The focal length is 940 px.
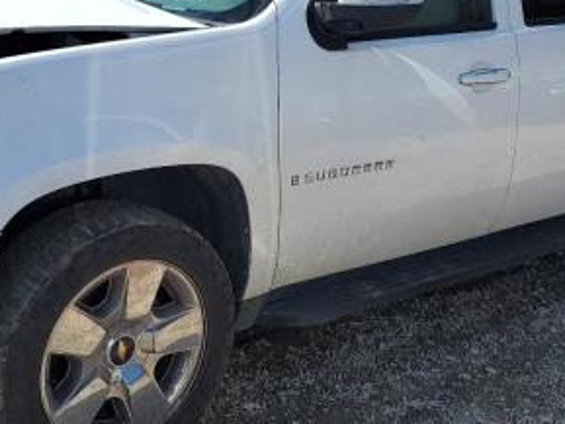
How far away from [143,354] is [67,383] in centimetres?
24

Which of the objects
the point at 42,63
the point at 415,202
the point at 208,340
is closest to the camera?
the point at 42,63

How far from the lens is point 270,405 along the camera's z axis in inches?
136

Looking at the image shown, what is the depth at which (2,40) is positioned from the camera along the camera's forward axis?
8.87ft

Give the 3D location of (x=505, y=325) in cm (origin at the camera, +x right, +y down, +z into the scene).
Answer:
(100, 51, 434)

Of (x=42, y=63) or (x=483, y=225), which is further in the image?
(x=483, y=225)

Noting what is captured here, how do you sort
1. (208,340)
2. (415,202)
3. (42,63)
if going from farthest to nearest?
1. (415,202)
2. (208,340)
3. (42,63)

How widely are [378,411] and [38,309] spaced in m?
1.46

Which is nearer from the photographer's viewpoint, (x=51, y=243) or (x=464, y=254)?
(x=51, y=243)

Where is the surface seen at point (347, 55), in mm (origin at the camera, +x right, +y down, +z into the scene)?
(217, -529, 3162)

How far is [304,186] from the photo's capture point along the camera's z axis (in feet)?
10.3

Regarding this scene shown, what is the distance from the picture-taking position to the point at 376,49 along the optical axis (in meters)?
3.25

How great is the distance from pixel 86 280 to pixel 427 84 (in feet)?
4.88

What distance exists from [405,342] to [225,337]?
1.28 metres

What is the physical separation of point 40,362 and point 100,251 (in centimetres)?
35

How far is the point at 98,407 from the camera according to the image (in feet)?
9.15

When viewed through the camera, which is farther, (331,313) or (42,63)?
(331,313)

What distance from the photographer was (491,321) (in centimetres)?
436

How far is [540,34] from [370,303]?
137cm

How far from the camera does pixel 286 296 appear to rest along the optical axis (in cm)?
331

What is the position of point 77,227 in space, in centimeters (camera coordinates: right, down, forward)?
(-58, 4, 265)

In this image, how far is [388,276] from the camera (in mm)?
3584

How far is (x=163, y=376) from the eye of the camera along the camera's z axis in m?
3.00
